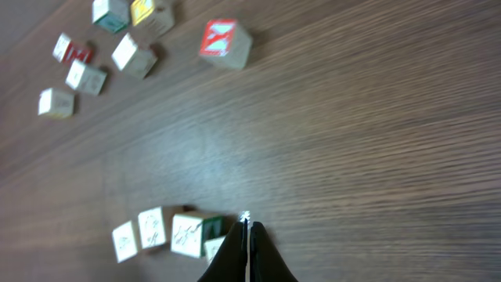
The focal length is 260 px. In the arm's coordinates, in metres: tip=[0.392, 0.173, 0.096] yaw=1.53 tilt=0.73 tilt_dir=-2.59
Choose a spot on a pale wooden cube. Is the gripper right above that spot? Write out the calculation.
Pale wooden cube: pixel (56, 102)
Where the gripper would land: (312, 207)
Error right in the picture ≈ -0.336 m
Error up in the picture ≈ 0.121 m
Picture right, in the arm's axes = (cos(yaw), sin(yaw)) = (cos(1.53), sin(1.53)) = (0.041, 0.999)
Picture up, in the arm's axes = (-sin(yaw), cos(yaw)) = (-0.999, 0.041)
Move = error right × picture right + error up × picture up = -0.336 × (0.041, 0.999) + 0.121 × (-0.999, 0.041) = (-0.135, -0.331) m
New position = tip + move = (0.392, 0.173) + (-0.135, -0.331) = (0.257, -0.158) m
Distance to move = √((-0.135)² + (-0.331)²) = 0.357 m
Lined up (within 0.02 m)? 0.357 ≥ 0.02, so no
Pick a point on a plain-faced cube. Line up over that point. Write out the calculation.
Plain-faced cube: pixel (135, 59)
Where the gripper would land: (312, 207)
Error right in the picture ≈ -0.179 m
Error up in the picture ≈ 0.147 m
Picture right, in the arm's axes = (cos(yaw), sin(yaw)) = (cos(1.53), sin(1.53)) = (0.041, 0.999)
Picture up, in the arm's axes = (-sin(yaw), cos(yaw)) = (-0.999, 0.041)
Move = error right × picture right + error up × picture up = -0.179 × (0.041, 0.999) + 0.147 × (-0.999, 0.041) = (-0.154, -0.173) m
New position = tip + move = (0.392, 0.173) + (-0.154, -0.173) = (0.238, 0.000) m
Distance to move = √((-0.154)² + (-0.173)²) = 0.232 m
Lined up already (within 0.02 m)? 0.232 ≥ 0.02, so no
